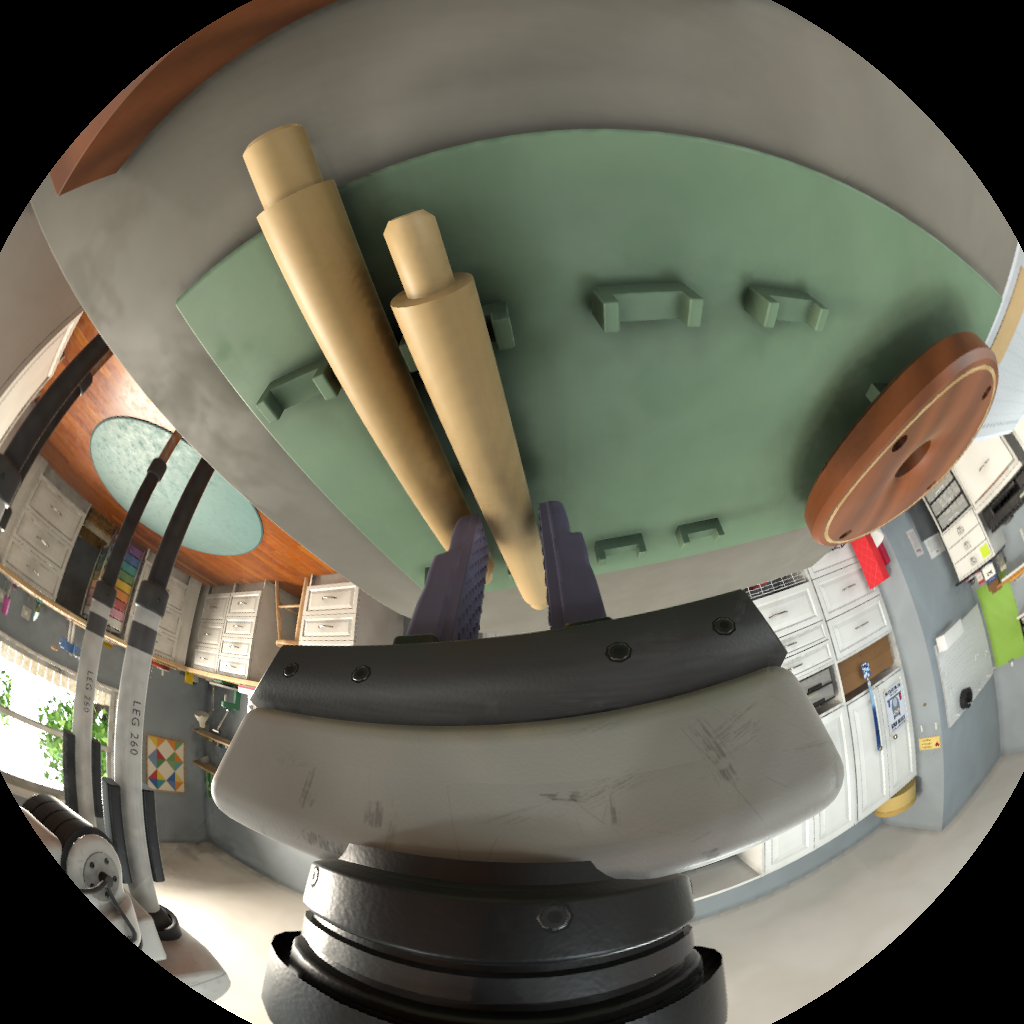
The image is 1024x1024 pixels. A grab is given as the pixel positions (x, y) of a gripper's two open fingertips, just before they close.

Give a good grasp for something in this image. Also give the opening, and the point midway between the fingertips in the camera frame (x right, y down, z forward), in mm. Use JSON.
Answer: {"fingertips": [[771, 340], [789, 263]], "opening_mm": 33, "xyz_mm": [96, -75, 81]}

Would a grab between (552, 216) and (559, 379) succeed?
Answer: No

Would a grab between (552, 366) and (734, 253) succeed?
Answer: Yes

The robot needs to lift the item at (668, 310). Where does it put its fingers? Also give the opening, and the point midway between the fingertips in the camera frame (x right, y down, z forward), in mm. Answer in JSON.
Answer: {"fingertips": [[640, 344], [641, 251]], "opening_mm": 33, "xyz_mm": [40, -65, 88]}

